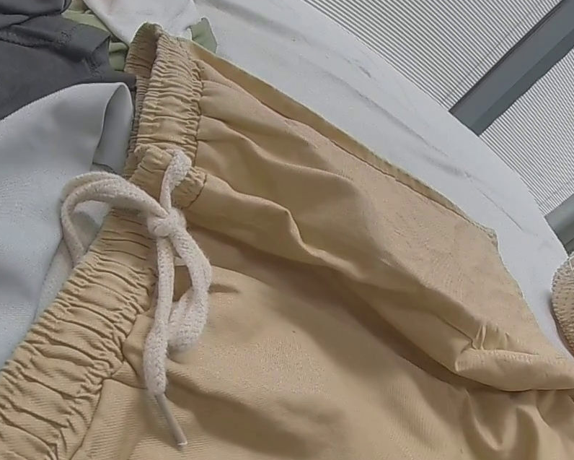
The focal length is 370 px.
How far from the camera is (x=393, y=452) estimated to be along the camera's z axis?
0.532ft

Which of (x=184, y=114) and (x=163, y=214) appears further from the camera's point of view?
(x=184, y=114)

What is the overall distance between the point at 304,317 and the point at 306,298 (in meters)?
0.011

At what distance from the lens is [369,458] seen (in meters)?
0.150

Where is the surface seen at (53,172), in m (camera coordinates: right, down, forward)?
(-0.103, -0.029, 0.155)

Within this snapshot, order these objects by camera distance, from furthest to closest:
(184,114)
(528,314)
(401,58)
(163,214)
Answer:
(401,58) > (528,314) > (184,114) > (163,214)

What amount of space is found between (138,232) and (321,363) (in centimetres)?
10.3

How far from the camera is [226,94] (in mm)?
205

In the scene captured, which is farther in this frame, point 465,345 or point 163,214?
point 465,345

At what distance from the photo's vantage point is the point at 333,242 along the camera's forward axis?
183mm

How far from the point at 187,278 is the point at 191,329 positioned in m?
0.028

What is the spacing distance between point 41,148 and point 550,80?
1.630m

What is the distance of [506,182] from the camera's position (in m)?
1.036

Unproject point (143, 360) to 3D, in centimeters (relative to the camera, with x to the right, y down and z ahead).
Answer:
(-4.8, 4.1, 11.3)

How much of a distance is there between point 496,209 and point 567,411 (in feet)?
1.694

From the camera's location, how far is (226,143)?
18.9 centimetres

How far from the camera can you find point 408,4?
1.151 m

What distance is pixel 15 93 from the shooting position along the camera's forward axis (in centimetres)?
15.6

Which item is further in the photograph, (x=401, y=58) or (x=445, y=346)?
(x=401, y=58)

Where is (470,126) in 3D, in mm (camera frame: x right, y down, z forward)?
(685, -419, 1339)

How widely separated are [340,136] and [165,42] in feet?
0.630

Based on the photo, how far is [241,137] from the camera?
0.189 m

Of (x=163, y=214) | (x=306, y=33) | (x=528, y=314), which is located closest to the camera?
(x=163, y=214)
